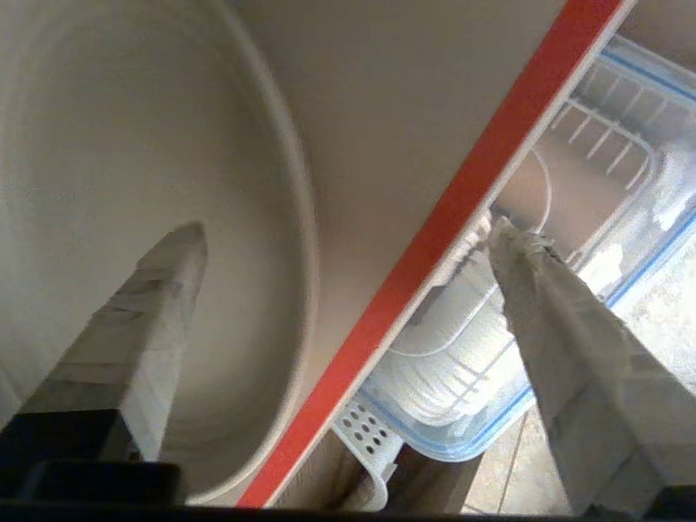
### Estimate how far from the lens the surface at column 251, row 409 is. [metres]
0.173 m

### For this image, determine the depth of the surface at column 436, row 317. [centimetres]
36.3 cm

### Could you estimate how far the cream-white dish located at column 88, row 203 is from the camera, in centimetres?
20.2 cm

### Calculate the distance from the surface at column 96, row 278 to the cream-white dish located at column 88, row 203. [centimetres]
3.5 cm

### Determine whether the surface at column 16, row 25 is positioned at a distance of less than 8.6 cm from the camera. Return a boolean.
False

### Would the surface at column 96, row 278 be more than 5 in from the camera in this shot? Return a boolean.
True

